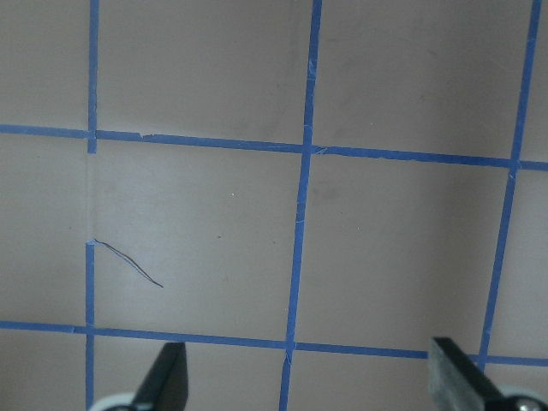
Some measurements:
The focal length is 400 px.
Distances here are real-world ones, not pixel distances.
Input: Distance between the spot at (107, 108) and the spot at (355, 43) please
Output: It's about 11.3 in.
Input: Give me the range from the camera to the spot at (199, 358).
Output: Maybe 19.5 in.
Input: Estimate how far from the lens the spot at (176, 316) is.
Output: Approximately 19.2 in.
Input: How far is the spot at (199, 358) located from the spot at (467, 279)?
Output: 13.3 in or so.
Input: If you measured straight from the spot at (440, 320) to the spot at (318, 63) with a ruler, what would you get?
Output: approx 13.2 in
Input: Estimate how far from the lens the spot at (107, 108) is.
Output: Around 17.7 in.
